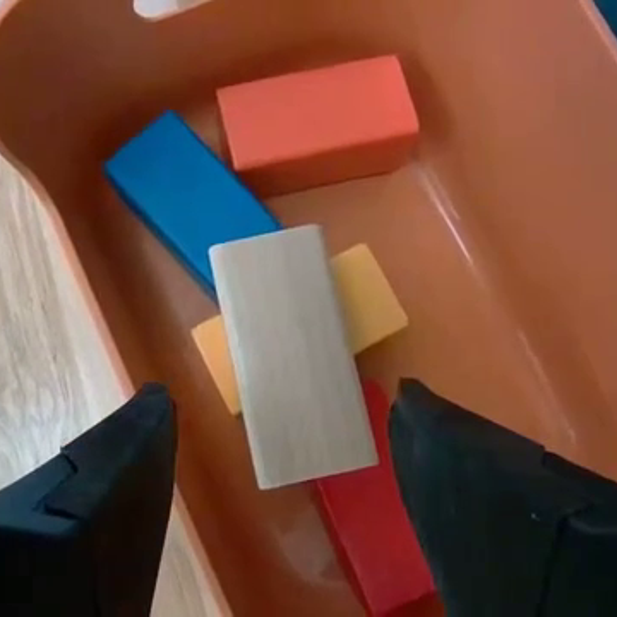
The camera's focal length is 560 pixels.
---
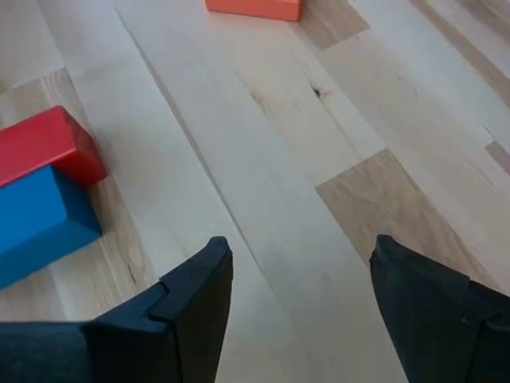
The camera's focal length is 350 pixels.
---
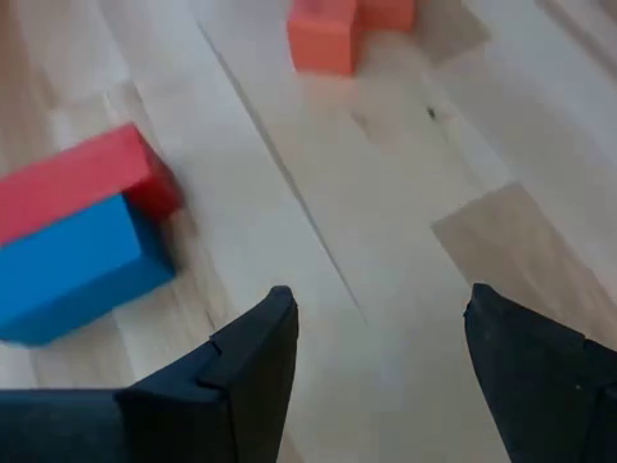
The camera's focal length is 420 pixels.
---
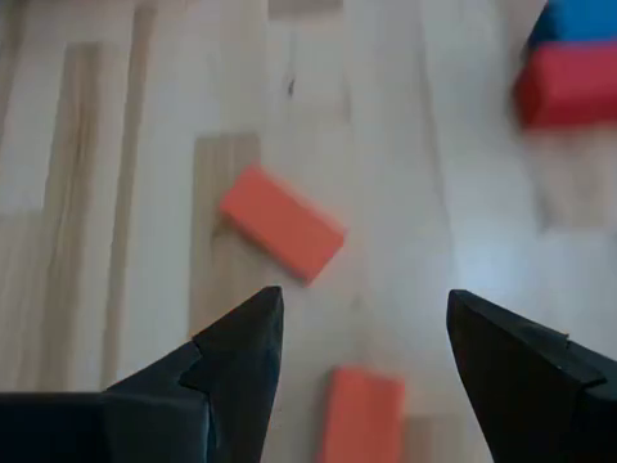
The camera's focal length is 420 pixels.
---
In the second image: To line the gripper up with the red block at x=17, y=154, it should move 123 millimetres left and 20 millimetres up.
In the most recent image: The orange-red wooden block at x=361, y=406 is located 89 millimetres from the end effector's fingertips.
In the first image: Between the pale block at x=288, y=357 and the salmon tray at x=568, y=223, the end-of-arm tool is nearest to the pale block.
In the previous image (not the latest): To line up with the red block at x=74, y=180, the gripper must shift left.
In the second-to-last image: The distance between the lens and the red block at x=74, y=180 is 157 millimetres.
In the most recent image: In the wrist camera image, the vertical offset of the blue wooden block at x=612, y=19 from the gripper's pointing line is 82 millimetres up.
